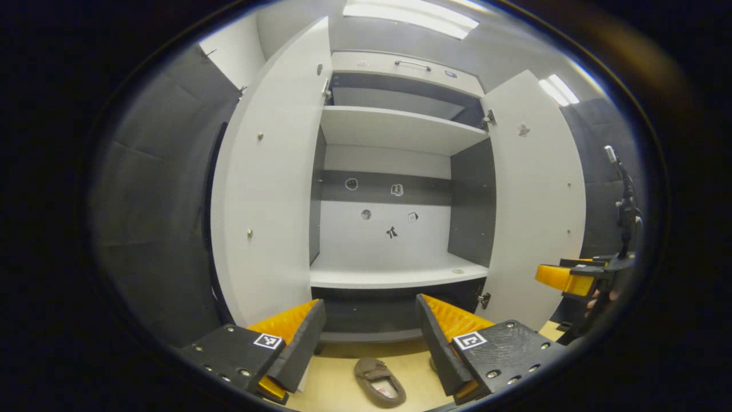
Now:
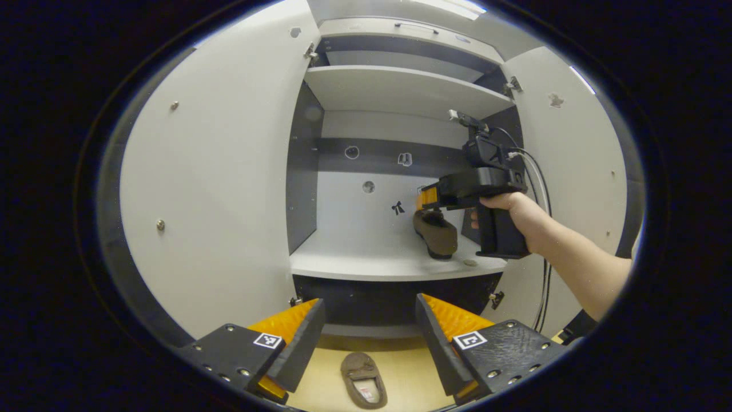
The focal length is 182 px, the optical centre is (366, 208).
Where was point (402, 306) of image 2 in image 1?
[402, 316]
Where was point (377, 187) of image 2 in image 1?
[373, 214]
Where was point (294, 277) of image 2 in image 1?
[312, 289]
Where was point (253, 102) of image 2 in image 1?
[294, 143]
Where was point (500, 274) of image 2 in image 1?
[484, 279]
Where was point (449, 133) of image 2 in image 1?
[434, 165]
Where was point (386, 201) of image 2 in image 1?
[381, 227]
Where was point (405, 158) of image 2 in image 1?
[397, 189]
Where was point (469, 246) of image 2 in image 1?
[455, 259]
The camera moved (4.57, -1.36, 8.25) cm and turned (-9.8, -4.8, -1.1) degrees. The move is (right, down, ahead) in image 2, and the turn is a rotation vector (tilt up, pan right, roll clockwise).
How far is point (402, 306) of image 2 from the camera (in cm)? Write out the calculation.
Same point in image 1: (402, 316)
Lens distortion: too large to triangulate
Depth by eye ≈ 44.7 cm
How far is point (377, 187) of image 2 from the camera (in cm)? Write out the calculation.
Same point in image 1: (373, 214)
Lens distortion: small
Corrected for the turn = (373, 214) rotated by (9.8, 4.8, 1.1) degrees = (389, 183)
Parallax in x = 389 - 377 = 12 px
Pixels from centre = 389 - 366 = 23 px
Depth = (focal length × move right - pixels from centre × move ahead) / parallax = (182 × 4.57 - 23 × 8.25) / 12 = (831.74 - 189.75) / 12 = 641.99 / 12 = 53.5 cm
